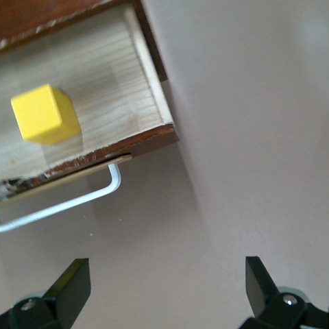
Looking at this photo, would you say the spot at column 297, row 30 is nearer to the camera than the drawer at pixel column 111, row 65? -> nope
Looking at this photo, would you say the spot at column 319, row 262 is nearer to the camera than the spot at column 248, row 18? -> yep
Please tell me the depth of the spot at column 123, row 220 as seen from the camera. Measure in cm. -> Close to 45.0 centimeters.
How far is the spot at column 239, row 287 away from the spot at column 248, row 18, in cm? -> I'd say 45.4 centimeters.
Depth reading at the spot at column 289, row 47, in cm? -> Depth: 43.5 centimeters.
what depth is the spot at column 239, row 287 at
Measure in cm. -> That's 40.7 centimeters.
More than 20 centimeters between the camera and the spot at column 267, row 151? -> yep
